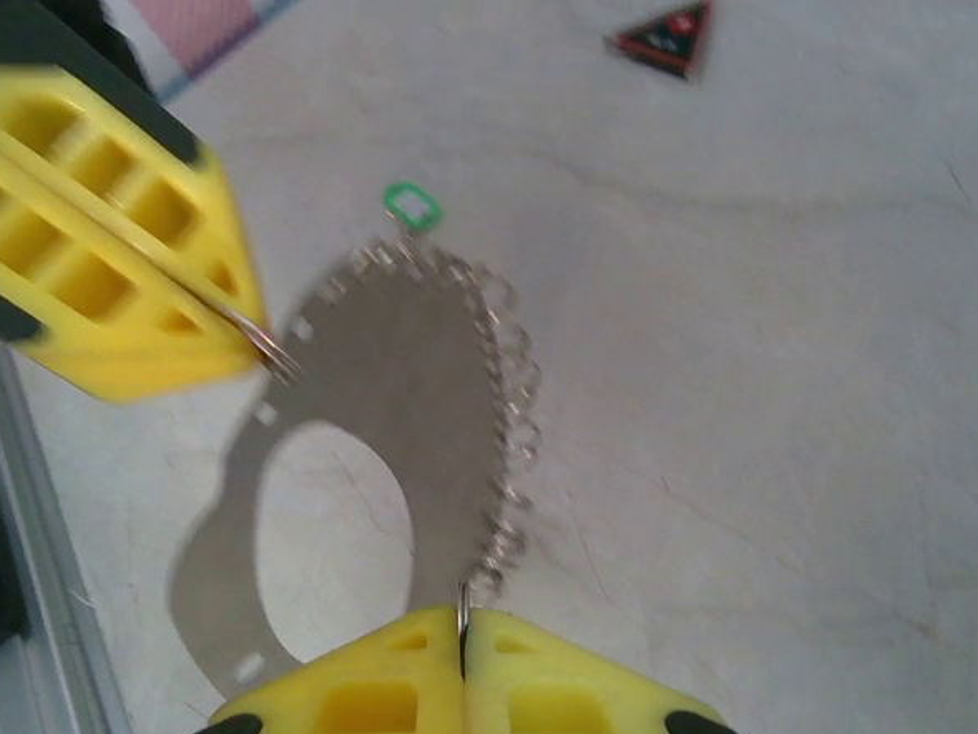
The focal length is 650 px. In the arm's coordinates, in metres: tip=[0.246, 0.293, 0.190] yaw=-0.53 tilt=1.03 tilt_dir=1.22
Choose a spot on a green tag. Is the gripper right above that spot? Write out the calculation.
Green tag: pixel (410, 200)
Spot straight below the gripper: (604, 731)
Offset right in the image ~ -0.079 m
Offset up in the image ~ 0.292 m
Image right, in the arm's axes = (cos(yaw), sin(yaw)) = (cos(-0.53), sin(-0.53)) = (0.863, -0.506)
Image up, in the arm's axes = (-sin(yaw), cos(yaw)) = (0.506, 0.863)
Move = offset right * image right + offset up * image up = -0.079 * (0.863, -0.506) + 0.292 * (0.506, 0.863) = (0.080, 0.292) m
New position = tip + move = (0.246, 0.293) + (0.080, 0.292) = (0.326, 0.585) m
Length of the move = sqrt(0.080**2 + 0.292**2) = 0.303 m
Lined up (within 0.02 m)? 0.303 >= 0.02, so no
